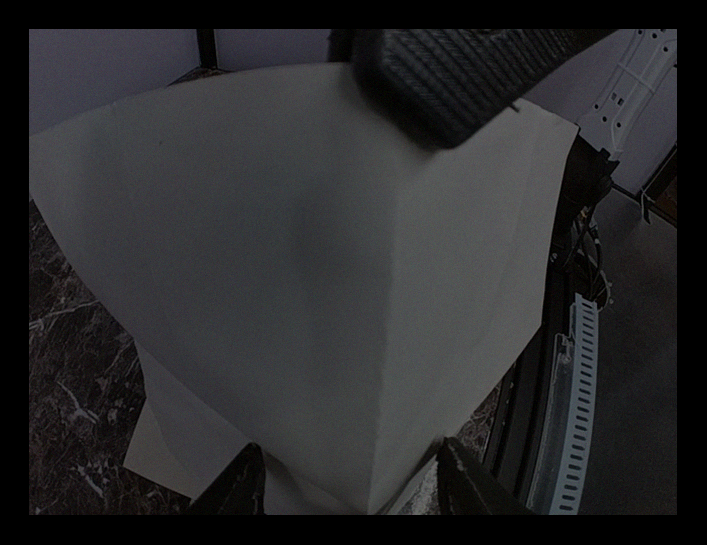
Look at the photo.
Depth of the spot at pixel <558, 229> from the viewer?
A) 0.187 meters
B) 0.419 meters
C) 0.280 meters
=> B)
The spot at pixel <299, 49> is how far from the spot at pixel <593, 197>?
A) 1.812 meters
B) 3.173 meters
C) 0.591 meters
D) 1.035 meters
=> C)
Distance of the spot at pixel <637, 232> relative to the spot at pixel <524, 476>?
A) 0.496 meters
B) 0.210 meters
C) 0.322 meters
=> A)
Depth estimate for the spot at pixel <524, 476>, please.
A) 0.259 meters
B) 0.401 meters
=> A)
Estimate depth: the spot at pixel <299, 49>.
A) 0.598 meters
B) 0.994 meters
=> A)
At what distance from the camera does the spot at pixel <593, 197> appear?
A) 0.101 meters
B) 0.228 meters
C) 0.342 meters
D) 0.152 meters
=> C)
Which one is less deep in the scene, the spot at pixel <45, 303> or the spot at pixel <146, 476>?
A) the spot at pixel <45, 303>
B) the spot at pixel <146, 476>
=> B)
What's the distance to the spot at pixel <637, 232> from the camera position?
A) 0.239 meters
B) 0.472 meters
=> B)
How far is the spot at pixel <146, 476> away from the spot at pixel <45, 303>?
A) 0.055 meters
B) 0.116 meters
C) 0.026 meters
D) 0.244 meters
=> D)
